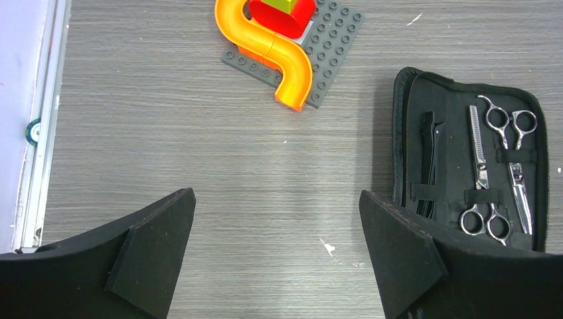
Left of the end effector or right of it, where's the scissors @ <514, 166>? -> right
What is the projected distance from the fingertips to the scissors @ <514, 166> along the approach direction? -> 113 millimetres
